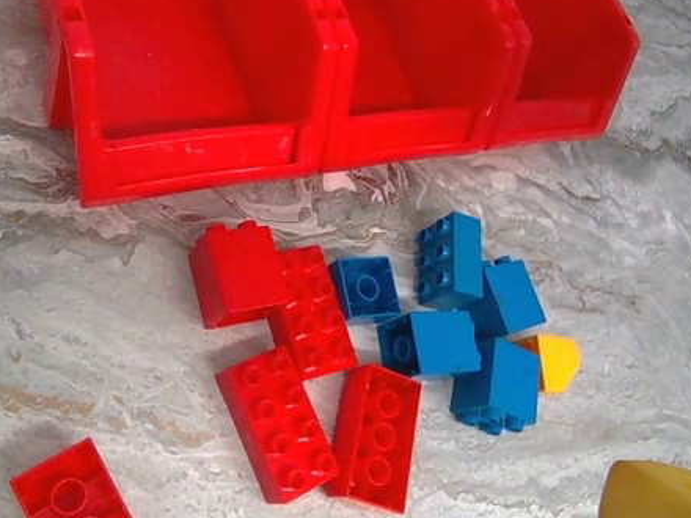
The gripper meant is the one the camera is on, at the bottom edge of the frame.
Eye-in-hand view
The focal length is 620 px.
the red lego at 285,443 from gripper fingertips ... 7.2 inches.
